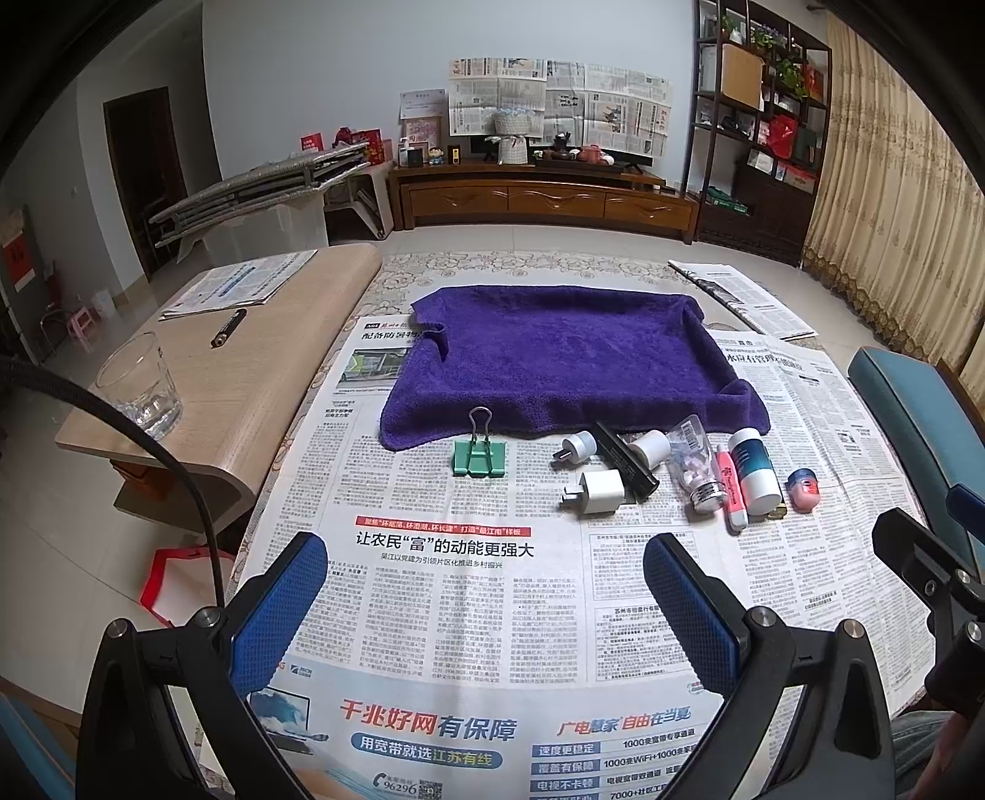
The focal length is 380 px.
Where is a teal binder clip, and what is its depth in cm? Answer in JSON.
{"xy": [480, 460], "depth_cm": 29.8}
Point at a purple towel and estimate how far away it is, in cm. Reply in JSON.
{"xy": [552, 357], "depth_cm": 39.8}
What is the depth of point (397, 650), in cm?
20.8
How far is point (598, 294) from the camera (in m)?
0.45
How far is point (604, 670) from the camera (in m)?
0.20
